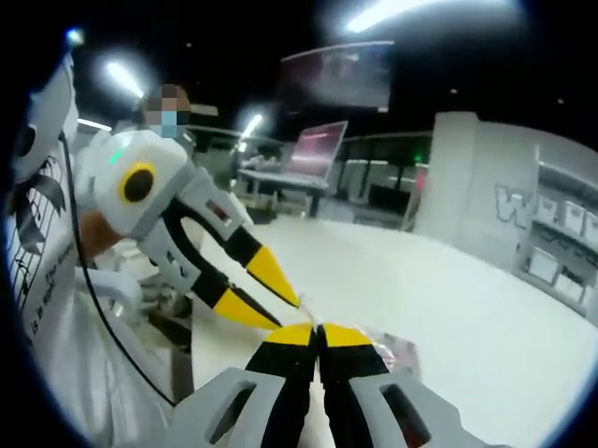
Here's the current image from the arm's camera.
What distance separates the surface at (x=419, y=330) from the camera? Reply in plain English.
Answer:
The camera sees the surface at (x=419, y=330) at a depth of 7.4 inches.
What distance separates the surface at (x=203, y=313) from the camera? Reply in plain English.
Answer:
The camera sees the surface at (x=203, y=313) at a depth of 5.8 inches.
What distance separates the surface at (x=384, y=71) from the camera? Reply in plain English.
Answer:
The camera sees the surface at (x=384, y=71) at a depth of 19.2 inches.
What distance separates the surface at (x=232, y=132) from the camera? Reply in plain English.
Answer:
The camera sees the surface at (x=232, y=132) at a depth of 136.9 inches.
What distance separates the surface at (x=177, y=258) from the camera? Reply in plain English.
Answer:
The camera sees the surface at (x=177, y=258) at a depth of 4.4 inches.
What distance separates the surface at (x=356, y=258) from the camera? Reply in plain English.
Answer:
The camera sees the surface at (x=356, y=258) at a depth of 16.1 inches.
